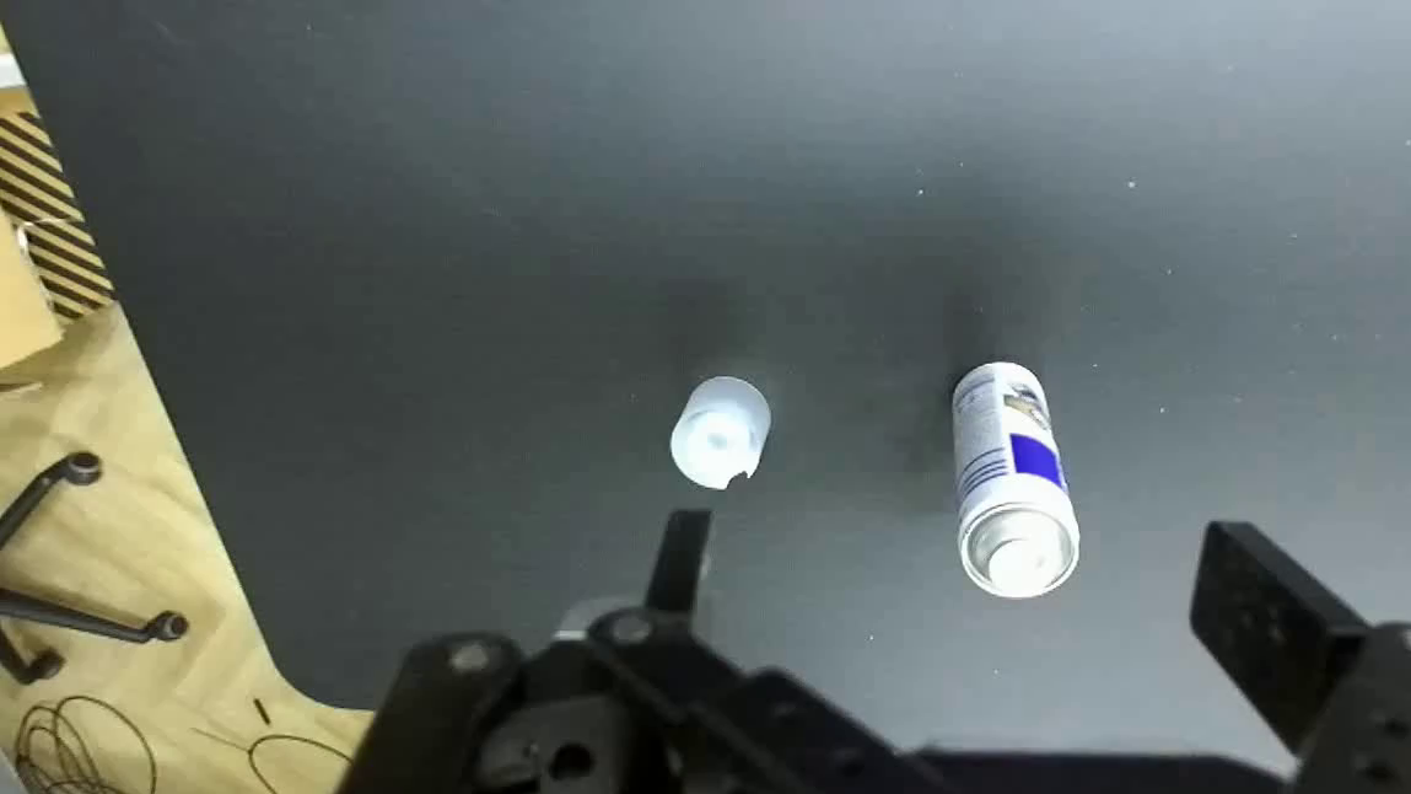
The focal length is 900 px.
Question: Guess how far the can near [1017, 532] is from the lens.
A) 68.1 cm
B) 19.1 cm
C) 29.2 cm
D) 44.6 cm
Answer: D

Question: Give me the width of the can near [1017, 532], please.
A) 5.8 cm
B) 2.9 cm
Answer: A

